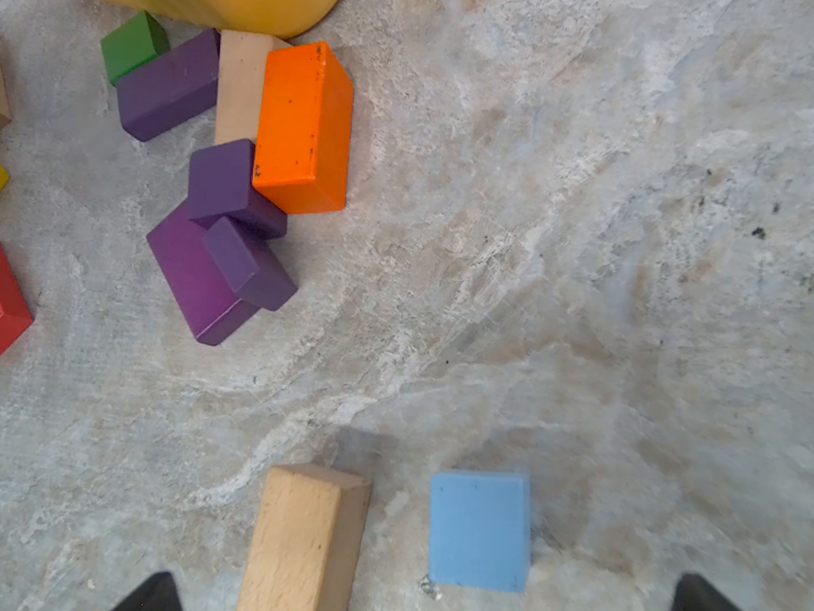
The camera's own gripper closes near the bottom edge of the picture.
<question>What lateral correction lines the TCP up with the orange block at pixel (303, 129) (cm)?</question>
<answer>6.2 to the left</answer>
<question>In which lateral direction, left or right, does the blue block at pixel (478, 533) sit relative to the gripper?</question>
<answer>right</answer>
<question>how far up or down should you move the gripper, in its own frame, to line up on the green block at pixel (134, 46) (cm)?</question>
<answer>8.8 up</answer>
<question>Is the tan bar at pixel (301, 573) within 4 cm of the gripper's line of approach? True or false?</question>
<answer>False</answer>
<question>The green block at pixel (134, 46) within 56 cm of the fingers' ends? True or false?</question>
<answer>True</answer>
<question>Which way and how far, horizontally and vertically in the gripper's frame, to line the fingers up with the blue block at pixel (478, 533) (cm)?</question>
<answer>1.3 to the right and 5.5 down</answer>
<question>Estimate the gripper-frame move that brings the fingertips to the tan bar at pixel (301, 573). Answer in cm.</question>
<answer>5.2 to the left, 7.7 down and 6.5 forward</answer>
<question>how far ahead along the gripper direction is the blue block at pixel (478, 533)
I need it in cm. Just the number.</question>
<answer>6.3</answer>
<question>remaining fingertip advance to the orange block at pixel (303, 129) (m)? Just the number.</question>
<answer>0.172</answer>
